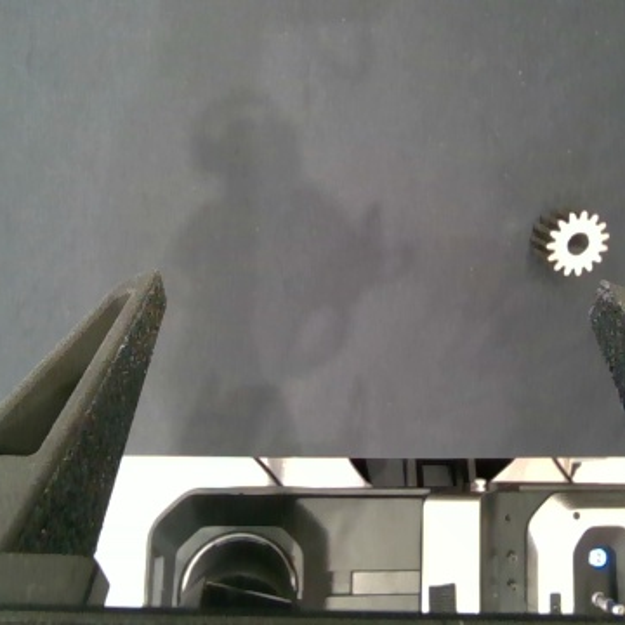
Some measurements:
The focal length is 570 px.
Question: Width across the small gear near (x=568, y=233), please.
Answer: Close to 4.5 cm.

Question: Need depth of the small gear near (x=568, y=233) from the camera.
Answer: That's 35.7 cm.

